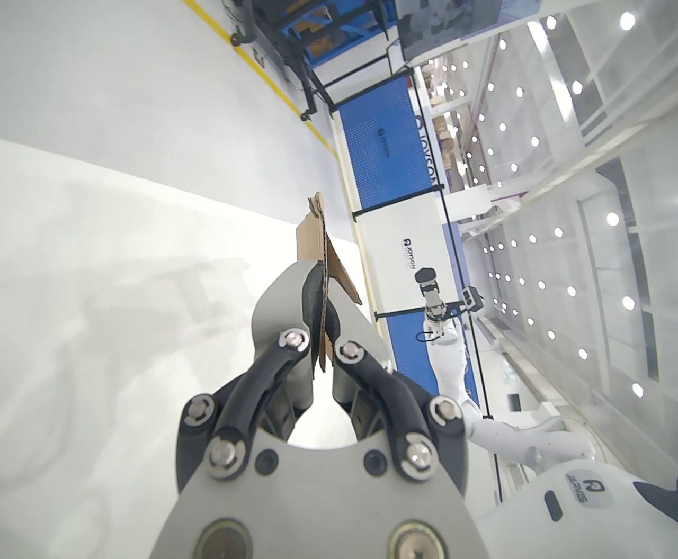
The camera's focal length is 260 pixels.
Q1. Do you think the white table at pixel <127, 263> or the carton at pixel <318, 239> is closer to the camera? Use a full sentence.
A1. Between the white table at pixel <127, 263> and the carton at pixel <318, 239>, the one more in the foreground is the carton.

Q2. Is the spot at pixel <447, 271> less than 4.4 ft from the camera? (yes/no)
A2. no

Q3. Please report the distance between the lens and the spot at pixel <585, 414>. Use a full sentence.
A3. The spot at pixel <585, 414> sits 13.8 ft from the camera.

Q4. What margin of depth does the spot at pixel <494, 170> have over the spot at pixel <414, 87>? Use a full sentence.
A4. The difference in camera distance, the spot at pixel <494, 170> minus the spot at pixel <414, 87>, is 8.3 ft.

Q5. depth from camera for the spot at pixel <383, 137>
Use a full sentence.
A5. The spot at pixel <383, 137> appears at a camera distance of 10.9 ft.

